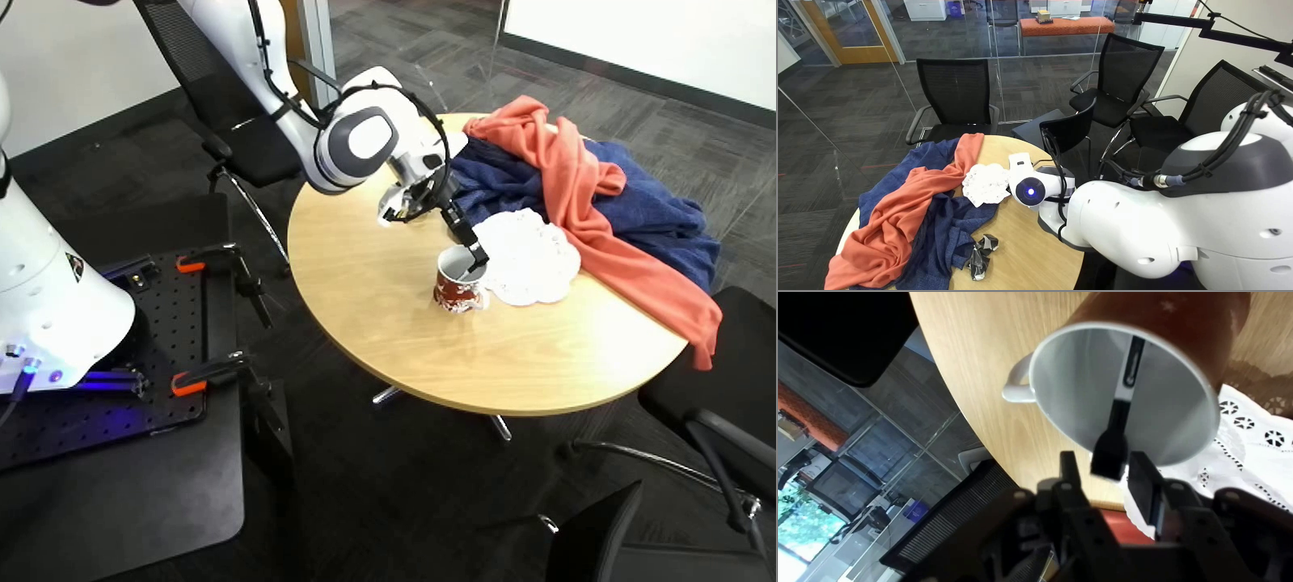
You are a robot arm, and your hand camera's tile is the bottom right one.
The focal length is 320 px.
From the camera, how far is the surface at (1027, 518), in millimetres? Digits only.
116

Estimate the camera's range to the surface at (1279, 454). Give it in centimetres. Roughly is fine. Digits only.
22

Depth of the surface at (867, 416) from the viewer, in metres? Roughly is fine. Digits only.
2.90

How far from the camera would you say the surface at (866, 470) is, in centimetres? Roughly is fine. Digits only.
283

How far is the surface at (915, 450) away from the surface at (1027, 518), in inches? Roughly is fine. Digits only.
127

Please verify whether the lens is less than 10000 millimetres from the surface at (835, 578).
Yes

